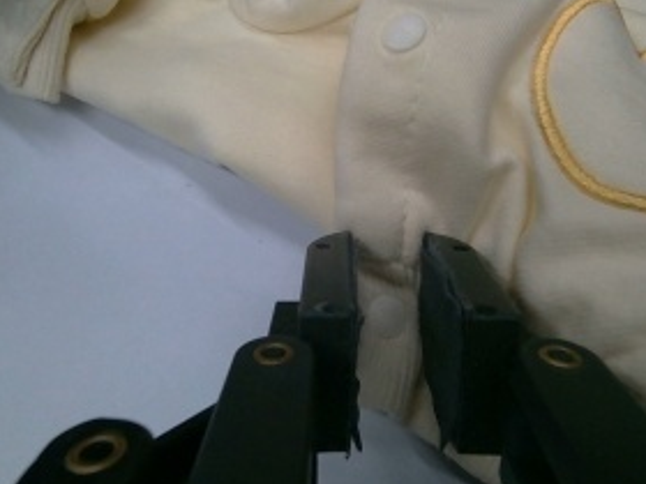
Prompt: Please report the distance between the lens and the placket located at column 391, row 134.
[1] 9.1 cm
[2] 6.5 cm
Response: 1

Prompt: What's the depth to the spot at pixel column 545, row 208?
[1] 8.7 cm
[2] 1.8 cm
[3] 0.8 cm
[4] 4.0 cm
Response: 1

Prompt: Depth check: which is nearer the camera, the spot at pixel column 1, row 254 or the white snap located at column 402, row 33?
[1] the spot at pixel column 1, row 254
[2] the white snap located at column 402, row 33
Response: 2

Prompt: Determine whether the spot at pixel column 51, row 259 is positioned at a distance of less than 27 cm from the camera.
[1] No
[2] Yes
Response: 2

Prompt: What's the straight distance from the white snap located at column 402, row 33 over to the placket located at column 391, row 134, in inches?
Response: 0.7 in.

